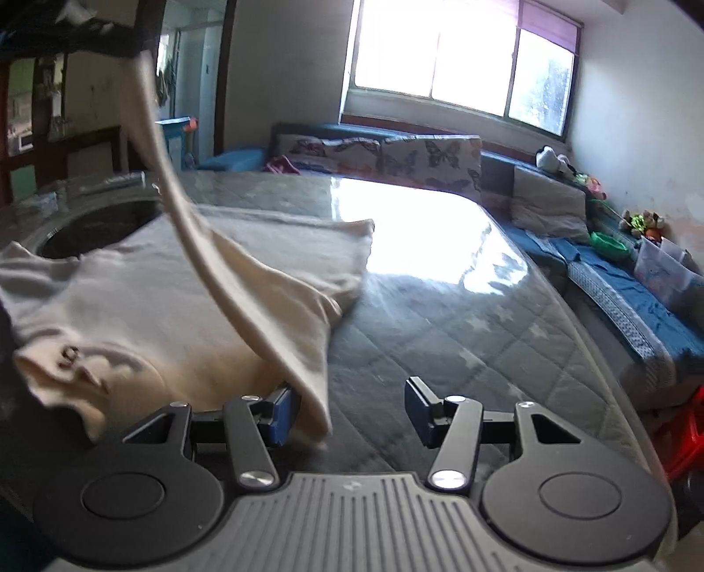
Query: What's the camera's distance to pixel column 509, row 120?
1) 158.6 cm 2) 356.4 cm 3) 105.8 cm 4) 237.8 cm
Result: 4) 237.8 cm
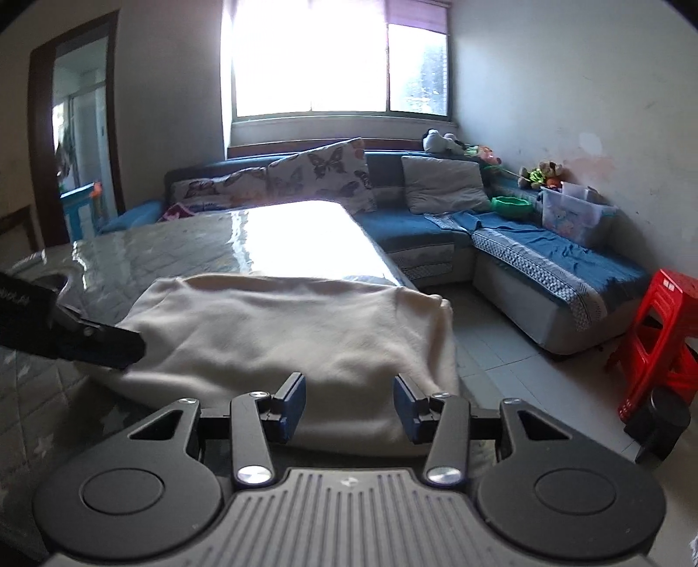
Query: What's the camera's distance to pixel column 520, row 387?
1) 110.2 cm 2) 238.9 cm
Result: 1) 110.2 cm
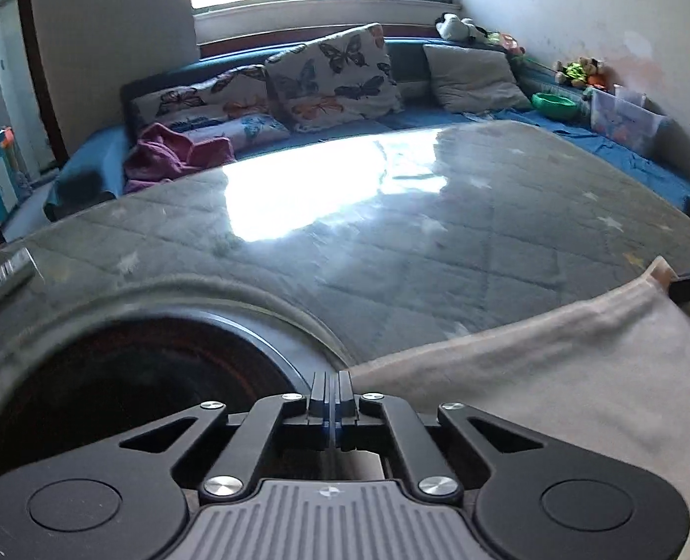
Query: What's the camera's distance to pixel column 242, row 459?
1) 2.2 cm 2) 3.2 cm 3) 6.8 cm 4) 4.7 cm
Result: 3) 6.8 cm
